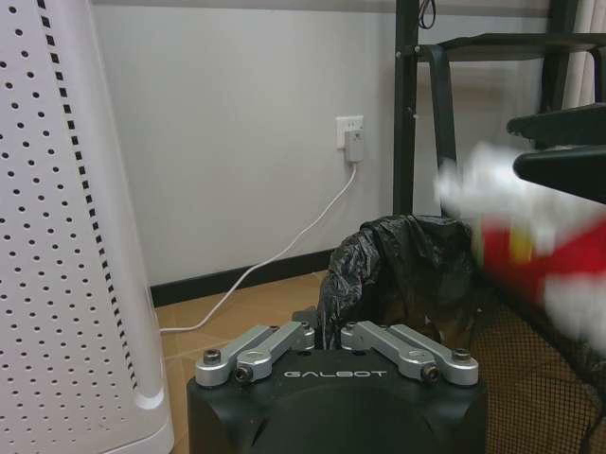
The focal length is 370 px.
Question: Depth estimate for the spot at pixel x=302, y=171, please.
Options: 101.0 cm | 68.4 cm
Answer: 101.0 cm

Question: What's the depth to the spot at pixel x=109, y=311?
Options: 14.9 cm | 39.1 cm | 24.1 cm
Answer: 39.1 cm

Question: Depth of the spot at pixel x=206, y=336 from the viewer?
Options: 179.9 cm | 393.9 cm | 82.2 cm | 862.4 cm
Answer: 82.2 cm

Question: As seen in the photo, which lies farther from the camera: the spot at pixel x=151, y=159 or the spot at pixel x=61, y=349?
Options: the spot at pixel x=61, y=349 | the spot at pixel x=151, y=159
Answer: the spot at pixel x=151, y=159

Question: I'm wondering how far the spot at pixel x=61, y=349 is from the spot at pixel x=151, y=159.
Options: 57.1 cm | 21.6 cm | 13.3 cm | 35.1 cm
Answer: 57.1 cm

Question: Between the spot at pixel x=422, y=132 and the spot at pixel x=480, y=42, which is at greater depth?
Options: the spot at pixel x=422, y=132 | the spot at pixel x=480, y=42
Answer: the spot at pixel x=422, y=132

